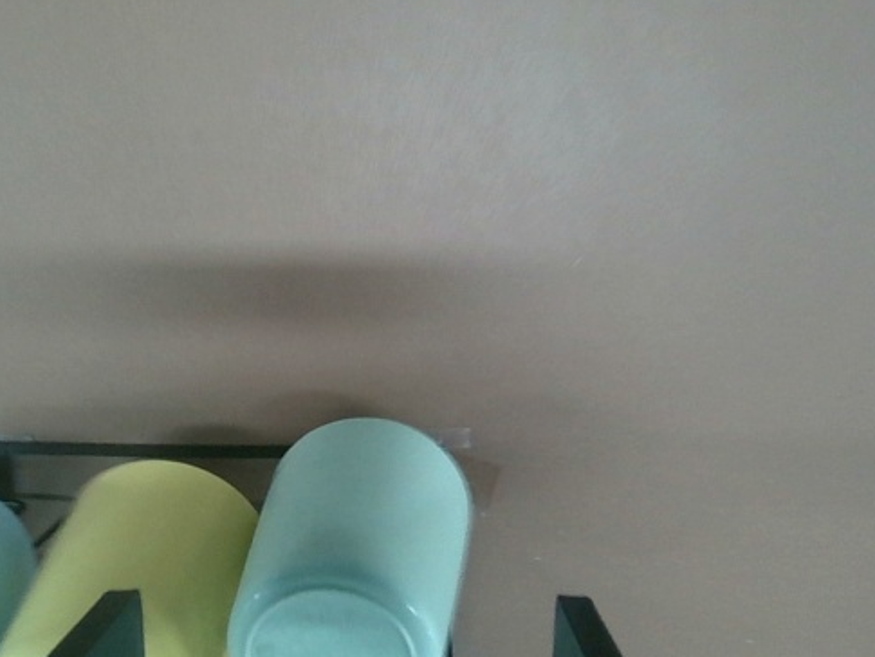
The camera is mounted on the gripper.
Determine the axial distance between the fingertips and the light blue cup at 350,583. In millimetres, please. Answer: 15 millimetres
